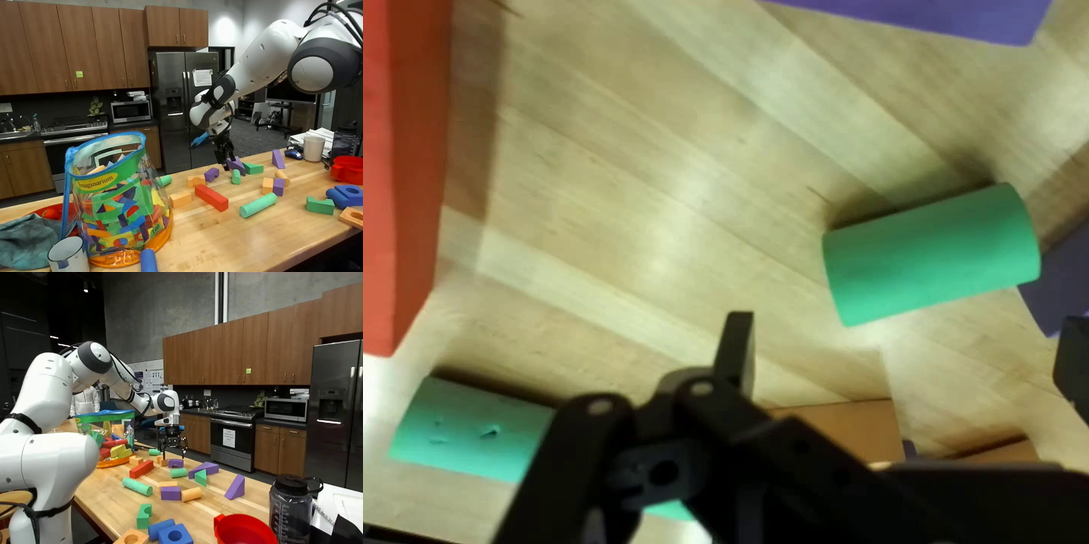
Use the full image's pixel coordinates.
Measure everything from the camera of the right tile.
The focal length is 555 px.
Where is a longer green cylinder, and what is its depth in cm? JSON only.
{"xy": [472, 427], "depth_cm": 25.6}
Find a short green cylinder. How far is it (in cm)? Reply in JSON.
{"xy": [931, 253], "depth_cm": 19.7}
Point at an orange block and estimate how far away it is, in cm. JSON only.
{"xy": [843, 427], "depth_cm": 29.7}
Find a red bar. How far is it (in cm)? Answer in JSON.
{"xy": [368, 175], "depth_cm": 15.8}
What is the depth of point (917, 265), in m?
0.198
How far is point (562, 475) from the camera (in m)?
0.088
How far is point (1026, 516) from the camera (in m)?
0.084
